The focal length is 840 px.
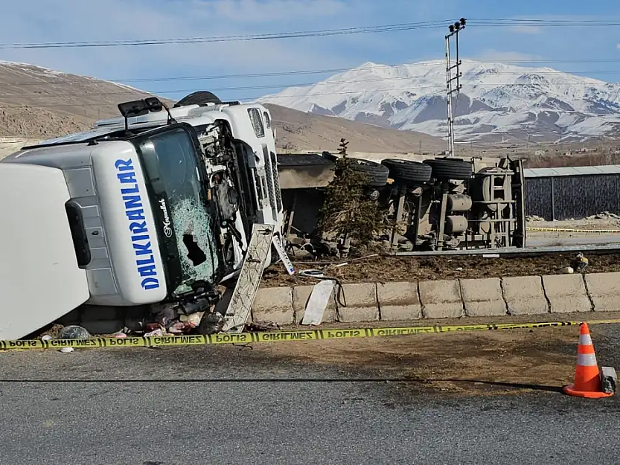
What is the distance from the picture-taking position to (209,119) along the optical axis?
9652mm

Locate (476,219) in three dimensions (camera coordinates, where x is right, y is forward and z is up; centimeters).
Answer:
(305, 1557, 25)

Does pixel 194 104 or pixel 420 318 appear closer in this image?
pixel 420 318

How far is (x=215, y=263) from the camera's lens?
29.9 ft

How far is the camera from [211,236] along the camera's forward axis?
9085 millimetres

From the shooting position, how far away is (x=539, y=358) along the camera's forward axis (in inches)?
298

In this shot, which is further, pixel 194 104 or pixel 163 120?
pixel 194 104

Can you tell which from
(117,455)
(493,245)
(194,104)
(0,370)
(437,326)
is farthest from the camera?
(493,245)

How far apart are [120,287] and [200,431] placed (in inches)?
118

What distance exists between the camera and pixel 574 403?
608 centimetres

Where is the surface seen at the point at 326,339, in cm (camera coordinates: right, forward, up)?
(17, 864, -109)

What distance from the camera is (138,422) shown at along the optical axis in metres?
5.89

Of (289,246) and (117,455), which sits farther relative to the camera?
(289,246)

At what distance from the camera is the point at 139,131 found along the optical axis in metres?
8.96

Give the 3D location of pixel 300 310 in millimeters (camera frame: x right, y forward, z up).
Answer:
(-110, 9557, -884)

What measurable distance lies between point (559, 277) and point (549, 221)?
25926 mm

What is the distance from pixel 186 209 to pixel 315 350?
1972 millimetres

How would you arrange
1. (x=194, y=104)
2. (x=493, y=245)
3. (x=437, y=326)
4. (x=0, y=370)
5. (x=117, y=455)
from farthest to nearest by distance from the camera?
(x=493, y=245) → (x=194, y=104) → (x=437, y=326) → (x=0, y=370) → (x=117, y=455)

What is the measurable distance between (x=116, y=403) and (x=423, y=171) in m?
8.56

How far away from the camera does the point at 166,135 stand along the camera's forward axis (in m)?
8.64

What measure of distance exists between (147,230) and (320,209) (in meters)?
4.79

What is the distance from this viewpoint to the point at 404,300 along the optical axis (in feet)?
31.4

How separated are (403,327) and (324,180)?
4422mm
